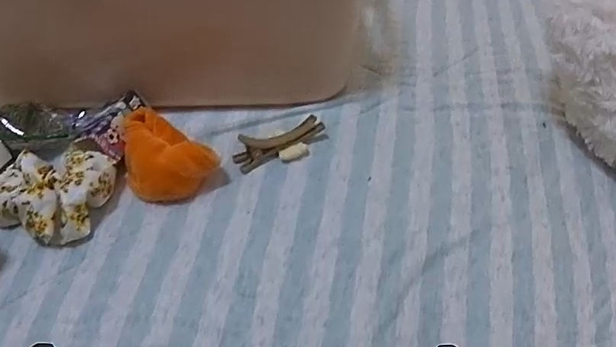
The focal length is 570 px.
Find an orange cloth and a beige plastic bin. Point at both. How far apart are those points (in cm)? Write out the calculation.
Orange cloth: pixel (169, 156), depth: about 31.6 cm
Beige plastic bin: pixel (165, 27), depth: about 32.3 cm
Difference in the image plane: about 7.9 cm
Depth difference = 32.3 - 31.6 = 0.7 cm
Total distance = sqrt(difference in the image plane^2 + depth difference^2) = sqrt(7.9^2 + 0.7^2) = 7.9 cm
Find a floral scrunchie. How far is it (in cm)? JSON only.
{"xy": [51, 190], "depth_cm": 30.6}
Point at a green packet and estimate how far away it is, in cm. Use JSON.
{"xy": [28, 125], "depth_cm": 34.8}
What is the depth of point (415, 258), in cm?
29.4
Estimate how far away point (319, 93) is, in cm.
36.6
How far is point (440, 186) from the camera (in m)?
0.325
